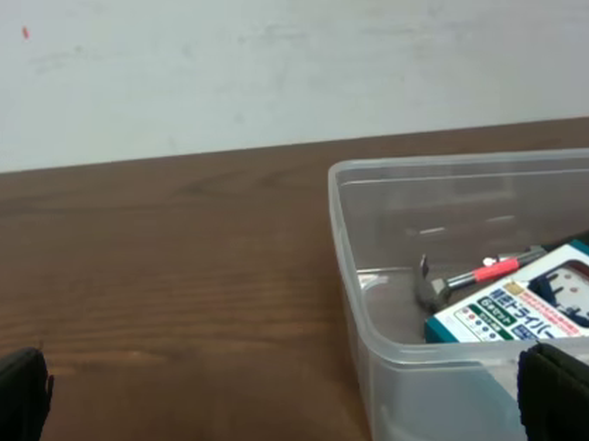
Moving forward 300 millimeters along where it's aimed, does the hand stay short of the box at column 462, row 207? (Y/N) N
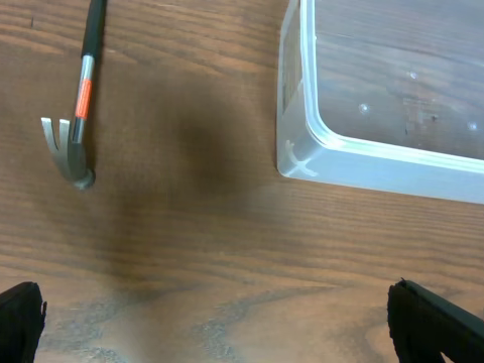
Moving forward 600 millimeters along where it's aimed, does the hand stay short of the box at column 411, row 111? (Y/N) N
